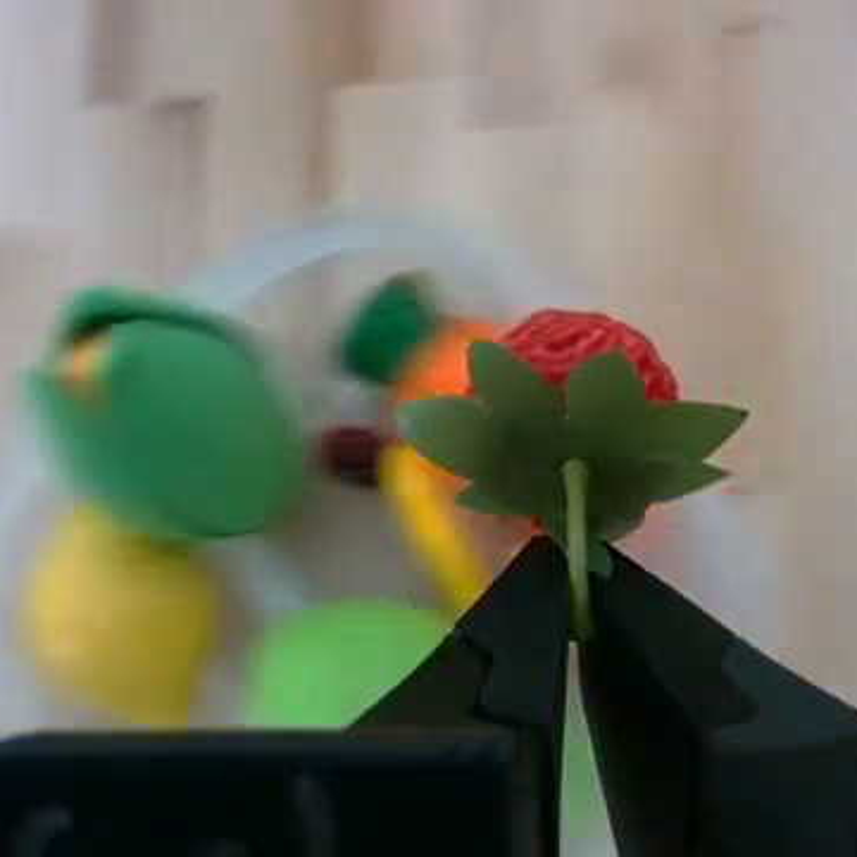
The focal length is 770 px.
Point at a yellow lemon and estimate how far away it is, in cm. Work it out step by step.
Location: (124, 596)
Edge pixels: (29, 582), (209, 656)
Size in the image = sqrt((209 - 29)^2 + (656 - 582)^2) = 195 px
True size ≈ 5.1 cm
Depth = focal length * true size / size in the image = 770 * 5.1 / 195 = 20.1 cm
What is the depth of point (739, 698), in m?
0.06
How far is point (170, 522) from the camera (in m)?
0.18
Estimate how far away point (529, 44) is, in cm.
30.2
